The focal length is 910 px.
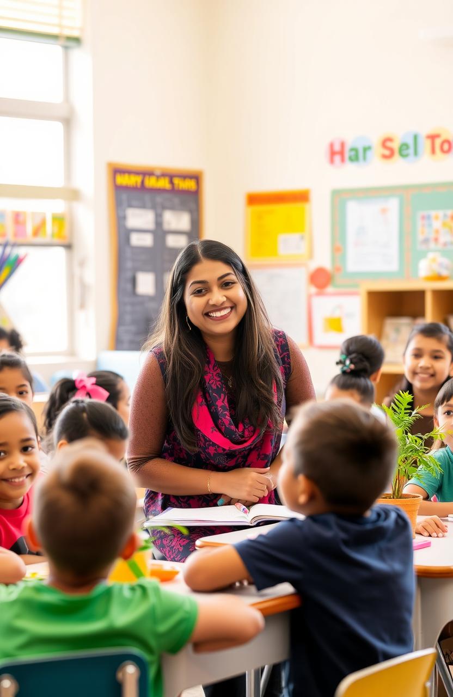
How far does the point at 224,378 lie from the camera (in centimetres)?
238

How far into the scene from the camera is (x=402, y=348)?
5109mm

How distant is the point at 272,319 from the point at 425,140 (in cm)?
158

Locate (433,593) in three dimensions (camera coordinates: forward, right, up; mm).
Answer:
(1835, 420, -497)

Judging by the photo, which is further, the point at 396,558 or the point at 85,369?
the point at 85,369

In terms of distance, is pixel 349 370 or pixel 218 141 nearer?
pixel 349 370

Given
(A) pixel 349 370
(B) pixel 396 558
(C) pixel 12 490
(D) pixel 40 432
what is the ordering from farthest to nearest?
1. (A) pixel 349 370
2. (D) pixel 40 432
3. (C) pixel 12 490
4. (B) pixel 396 558

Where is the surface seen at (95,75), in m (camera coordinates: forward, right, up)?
(5.92, -0.86, 1.78)

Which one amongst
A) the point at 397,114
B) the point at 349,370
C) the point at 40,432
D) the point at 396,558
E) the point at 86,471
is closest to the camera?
the point at 86,471

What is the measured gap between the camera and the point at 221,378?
93.1 inches

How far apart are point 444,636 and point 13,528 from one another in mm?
1247

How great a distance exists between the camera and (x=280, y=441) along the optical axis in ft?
8.08

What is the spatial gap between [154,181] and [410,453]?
4.53m

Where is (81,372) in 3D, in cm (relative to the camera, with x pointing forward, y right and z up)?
(337, -54, -9)

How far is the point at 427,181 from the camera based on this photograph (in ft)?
18.1

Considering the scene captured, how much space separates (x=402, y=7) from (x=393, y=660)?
4.91 metres

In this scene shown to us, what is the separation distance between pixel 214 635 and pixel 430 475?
1.22m

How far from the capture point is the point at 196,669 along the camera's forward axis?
1453mm

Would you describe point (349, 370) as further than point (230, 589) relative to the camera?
Yes

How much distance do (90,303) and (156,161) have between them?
110 cm

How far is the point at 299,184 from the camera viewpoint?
19.9ft

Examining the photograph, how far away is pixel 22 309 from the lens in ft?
19.5

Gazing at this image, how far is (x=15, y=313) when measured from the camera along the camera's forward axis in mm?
5914
